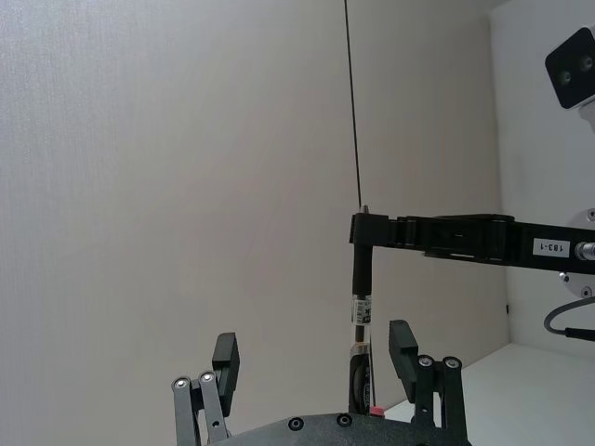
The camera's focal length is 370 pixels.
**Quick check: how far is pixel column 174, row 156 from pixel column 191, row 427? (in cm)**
29.1

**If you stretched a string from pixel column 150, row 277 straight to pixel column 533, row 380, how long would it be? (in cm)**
64.6

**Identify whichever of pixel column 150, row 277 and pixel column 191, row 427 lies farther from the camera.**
pixel column 150, row 277

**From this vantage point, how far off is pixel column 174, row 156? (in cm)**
37.1

